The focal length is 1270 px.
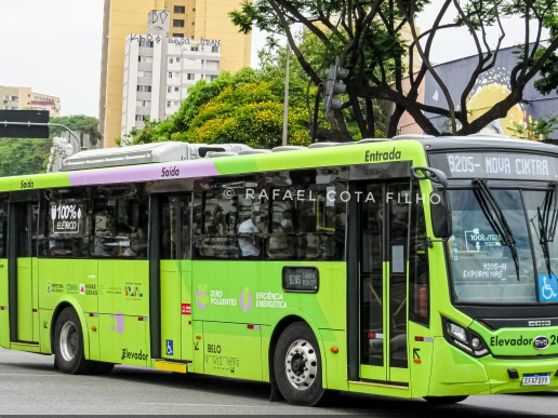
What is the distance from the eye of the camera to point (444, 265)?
1221cm

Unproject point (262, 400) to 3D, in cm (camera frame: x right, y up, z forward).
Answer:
(-20, -228, 1511)

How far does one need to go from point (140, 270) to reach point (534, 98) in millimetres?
21435

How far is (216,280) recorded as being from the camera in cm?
1568

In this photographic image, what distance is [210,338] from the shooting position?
1581 cm

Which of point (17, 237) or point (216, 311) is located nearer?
point (216, 311)

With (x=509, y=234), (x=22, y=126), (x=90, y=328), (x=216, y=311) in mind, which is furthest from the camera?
(x=22, y=126)

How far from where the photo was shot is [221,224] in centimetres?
1565

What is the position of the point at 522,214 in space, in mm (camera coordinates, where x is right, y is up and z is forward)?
(2442, -54, 12676)

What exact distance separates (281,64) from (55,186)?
57.6 m

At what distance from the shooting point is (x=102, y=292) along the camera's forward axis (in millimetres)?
18185

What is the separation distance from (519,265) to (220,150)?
6.35 meters

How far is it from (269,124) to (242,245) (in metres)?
51.4

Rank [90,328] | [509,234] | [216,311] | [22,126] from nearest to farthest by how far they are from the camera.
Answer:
[509,234]
[216,311]
[90,328]
[22,126]

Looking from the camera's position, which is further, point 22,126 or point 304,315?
point 22,126

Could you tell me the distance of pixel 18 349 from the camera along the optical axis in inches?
804

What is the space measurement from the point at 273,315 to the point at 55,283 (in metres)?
5.84

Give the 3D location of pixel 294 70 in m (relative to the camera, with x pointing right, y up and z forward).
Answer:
(0.88, 7.76, 71.04)

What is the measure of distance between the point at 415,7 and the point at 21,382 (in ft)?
44.0

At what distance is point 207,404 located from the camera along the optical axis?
14.4 m

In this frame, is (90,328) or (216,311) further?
(90,328)

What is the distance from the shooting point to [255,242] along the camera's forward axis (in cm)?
1493

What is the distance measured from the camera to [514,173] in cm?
1289
